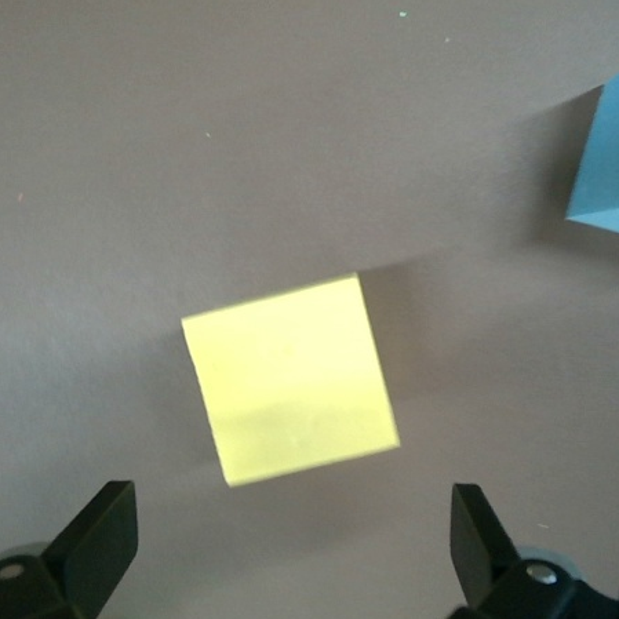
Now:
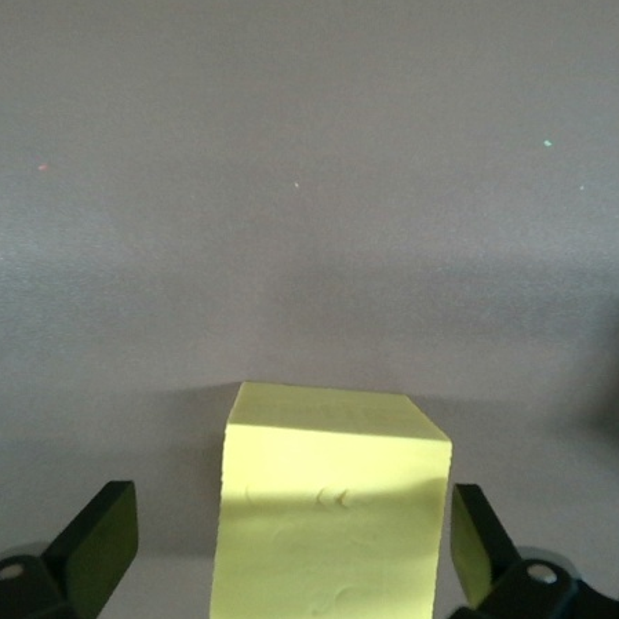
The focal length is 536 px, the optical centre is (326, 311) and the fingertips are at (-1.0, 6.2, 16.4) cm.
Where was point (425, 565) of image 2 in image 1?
[372, 380]
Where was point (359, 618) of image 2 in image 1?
[335, 436]
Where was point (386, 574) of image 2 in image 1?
[343, 395]
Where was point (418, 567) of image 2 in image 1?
[367, 383]
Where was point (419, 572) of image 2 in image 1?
[370, 387]
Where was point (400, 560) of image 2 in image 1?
[351, 381]
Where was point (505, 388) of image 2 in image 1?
[442, 238]
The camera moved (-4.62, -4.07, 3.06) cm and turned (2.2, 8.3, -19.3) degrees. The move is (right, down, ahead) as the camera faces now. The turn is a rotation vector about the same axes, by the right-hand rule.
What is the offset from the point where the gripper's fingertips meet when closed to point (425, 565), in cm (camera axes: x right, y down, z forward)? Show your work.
Match in image 1: (372, 380)
Lens distortion: small
With the camera's turn undone = (372, 380) rotated by (-2.2, -8.3, 19.3) degrees = (267, 399)
Parallax in y = 399 - 565 = -166 px
Pixels from centre = 399 - 311 = 88 px
Depth = (focal length * move down - pixels from centre * move ahead) / parallax = (536 * (-4.07) - 88 * 3.06) / (-166) = (-2181.52 - 269.28) / (-166) = -2450.8 / (-166) = 14.8 cm
Right of the camera = (x - centre x) * depth / focal length = (425 - 326) * 14.8 / 536 = 2.7 cm
Down from the camera = (y - centre y) * depth / focal length = (565 - 311) * 14.8 / 536 = 7.0 cm
From the fingertips = (right, down, depth) - fingertips = (2.7, 7.0, 14.8) - (-1.0, 6.2, 16.4) = (3.7, 0.8, -1.6) cm
Would closing now pinch that exact spot? maybe
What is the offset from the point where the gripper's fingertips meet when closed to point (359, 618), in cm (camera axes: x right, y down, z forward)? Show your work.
Match in image 1: (335, 436)
Lens distortion: small
With the camera's turn undone = (335, 436) rotated by (-2.2, -8.3, 19.3) degrees = (212, 442)
Parallax in y = 442 - 618 = -176 px
Pixels from centre = 442 - 311 = 131 px
Depth = (focal length * move down - pixels from centre * move ahead) / parallax = (536 * (-4.07) - 131 * 3.06) / (-176) = (-2181.52 - 400.86) / (-176) = -2582.38 / (-176) = 14.7 cm
Right of the camera = (x - centre x) * depth / focal length = (359 - 326) * 14.7 / 536 = 0.9 cm
Down from the camera = (y - centre y) * depth / focal length = (618 - 311) * 14.7 / 536 = 8.4 cm
From the fingertips = (right, down, depth) - fingertips = (0.9, 8.4, 14.7) - (-1.0, 6.2, 16.4) = (1.9, 2.2, -1.7) cm
Would closing now pinch that exact spot? no
